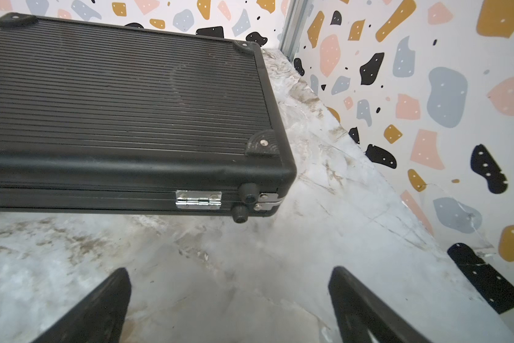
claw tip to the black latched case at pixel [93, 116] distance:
0.137 meters
